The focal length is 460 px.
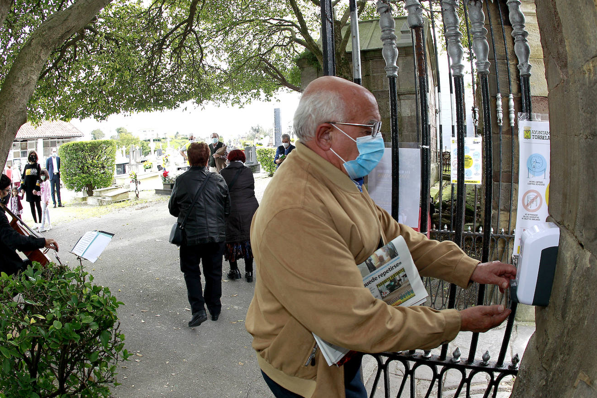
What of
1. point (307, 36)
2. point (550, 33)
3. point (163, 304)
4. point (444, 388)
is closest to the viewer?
point (550, 33)

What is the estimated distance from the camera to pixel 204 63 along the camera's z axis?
1253 centimetres

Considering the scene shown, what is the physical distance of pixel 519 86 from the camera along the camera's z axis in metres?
4.91

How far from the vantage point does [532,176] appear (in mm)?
3094

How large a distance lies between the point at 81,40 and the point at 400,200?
274 inches

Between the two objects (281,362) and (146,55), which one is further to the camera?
(146,55)

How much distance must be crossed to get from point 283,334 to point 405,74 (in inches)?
404

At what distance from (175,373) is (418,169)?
9.98 ft

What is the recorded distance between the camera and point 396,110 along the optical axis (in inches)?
96.9

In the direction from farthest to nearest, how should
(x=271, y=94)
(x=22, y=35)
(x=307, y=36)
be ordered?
(x=271, y=94) → (x=307, y=36) → (x=22, y=35)

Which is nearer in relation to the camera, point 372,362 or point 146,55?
point 372,362

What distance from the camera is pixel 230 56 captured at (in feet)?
46.1

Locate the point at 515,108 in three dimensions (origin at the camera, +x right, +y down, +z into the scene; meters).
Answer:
(2.38, -0.99, 5.01)

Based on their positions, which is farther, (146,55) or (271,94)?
(271,94)

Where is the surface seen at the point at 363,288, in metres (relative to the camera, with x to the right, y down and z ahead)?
(0.23, 0.32, 1.62)

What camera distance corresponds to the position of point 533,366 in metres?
1.79

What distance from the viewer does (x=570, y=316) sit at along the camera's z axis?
4.94 feet

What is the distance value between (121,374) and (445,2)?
4037 millimetres

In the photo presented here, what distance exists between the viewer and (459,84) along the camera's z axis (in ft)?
8.08

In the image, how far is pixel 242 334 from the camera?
16.8ft

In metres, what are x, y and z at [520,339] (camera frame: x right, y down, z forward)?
(2.09, 1.32, 4.29)

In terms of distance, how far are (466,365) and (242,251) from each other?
15.4 feet

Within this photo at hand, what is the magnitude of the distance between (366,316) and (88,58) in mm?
8248
